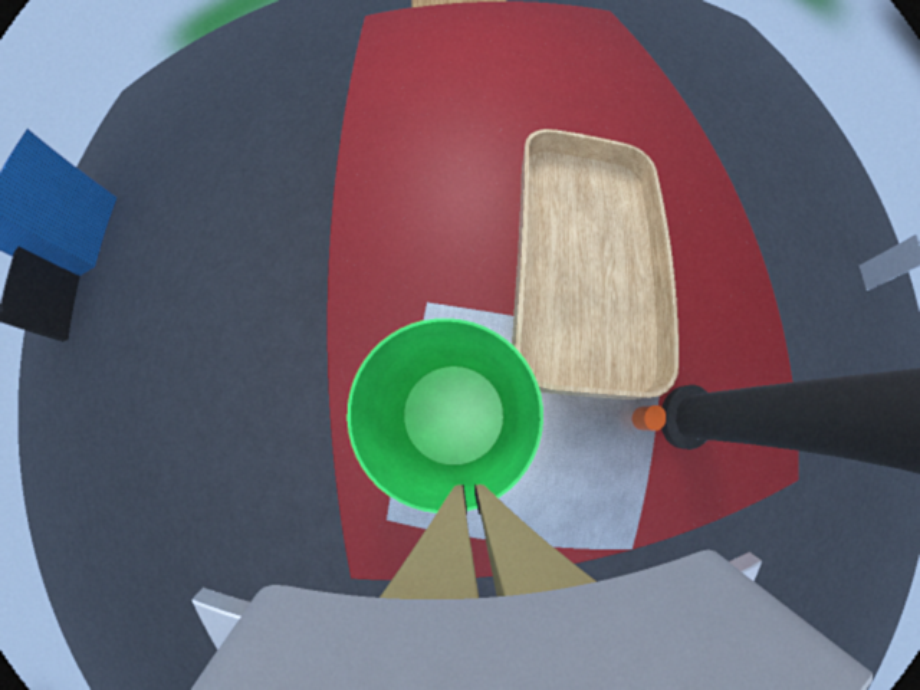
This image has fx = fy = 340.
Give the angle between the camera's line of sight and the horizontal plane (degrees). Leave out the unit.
78
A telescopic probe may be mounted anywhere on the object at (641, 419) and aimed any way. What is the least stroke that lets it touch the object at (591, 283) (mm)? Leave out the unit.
11
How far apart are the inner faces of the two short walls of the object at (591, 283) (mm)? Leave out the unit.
382
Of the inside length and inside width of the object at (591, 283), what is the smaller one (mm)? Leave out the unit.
200
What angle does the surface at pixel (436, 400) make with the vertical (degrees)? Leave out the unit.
90
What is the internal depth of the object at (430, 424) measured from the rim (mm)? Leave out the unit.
136
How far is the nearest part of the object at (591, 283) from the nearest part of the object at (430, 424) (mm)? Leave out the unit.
19
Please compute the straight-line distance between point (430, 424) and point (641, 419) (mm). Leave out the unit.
265
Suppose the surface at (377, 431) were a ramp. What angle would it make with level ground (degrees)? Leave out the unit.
81
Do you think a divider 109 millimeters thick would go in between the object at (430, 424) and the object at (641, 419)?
yep
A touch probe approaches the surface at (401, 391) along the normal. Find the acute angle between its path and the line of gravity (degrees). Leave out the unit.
79
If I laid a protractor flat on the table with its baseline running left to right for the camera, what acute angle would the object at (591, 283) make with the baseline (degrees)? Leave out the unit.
84
